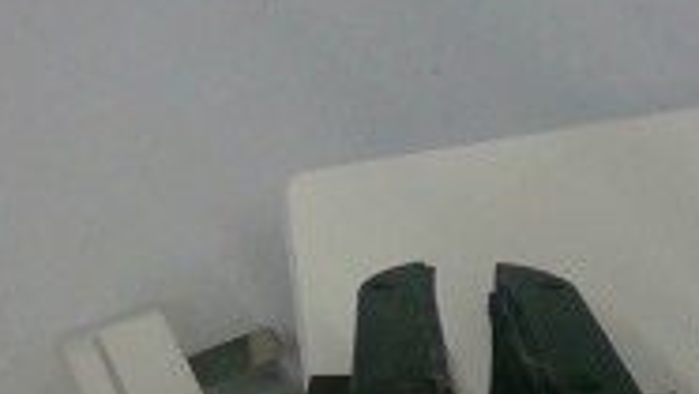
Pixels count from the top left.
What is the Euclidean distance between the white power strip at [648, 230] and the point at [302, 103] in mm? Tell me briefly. Around 75 mm, point to point.
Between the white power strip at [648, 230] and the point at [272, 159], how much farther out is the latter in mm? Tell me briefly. 38 mm more distance.
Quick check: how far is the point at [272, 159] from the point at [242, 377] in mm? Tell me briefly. 44 mm or so.
